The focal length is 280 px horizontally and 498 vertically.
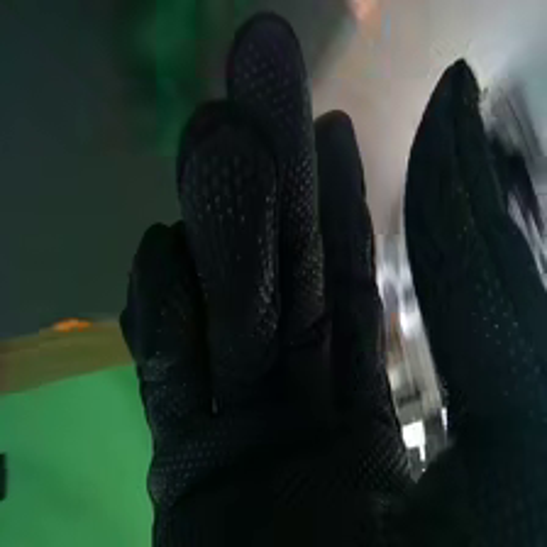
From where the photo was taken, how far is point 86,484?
97.5 centimetres

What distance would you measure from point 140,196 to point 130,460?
1.072 meters

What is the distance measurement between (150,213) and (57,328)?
0.147 m

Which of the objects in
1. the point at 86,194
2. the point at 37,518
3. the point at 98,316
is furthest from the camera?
the point at 37,518

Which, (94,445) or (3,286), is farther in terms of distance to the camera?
(94,445)

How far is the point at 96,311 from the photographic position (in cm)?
31.0

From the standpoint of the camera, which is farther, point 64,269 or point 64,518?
point 64,518

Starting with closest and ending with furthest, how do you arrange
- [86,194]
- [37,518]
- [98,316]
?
[86,194] → [98,316] → [37,518]

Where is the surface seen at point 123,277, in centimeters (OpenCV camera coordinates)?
(-16.4, 0.3, 29.4)

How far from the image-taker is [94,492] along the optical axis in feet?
3.222

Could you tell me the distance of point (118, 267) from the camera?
27.8 cm

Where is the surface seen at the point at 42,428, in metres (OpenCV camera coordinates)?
(-0.802, 0.303, 0.939)

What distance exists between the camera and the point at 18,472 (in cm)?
88.6

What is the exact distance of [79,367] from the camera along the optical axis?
0.386 meters

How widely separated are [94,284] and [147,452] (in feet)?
3.329

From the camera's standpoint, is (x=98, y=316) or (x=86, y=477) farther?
(x=86, y=477)

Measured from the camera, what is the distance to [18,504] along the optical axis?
34.23 inches

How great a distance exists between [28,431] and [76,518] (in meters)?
0.232

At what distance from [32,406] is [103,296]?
0.939 metres

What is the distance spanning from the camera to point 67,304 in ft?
0.906

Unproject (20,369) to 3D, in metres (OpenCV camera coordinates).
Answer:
(-0.295, 0.064, 0.316)

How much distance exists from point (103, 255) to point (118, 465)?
100.6cm

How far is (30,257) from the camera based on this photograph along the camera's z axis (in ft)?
0.716
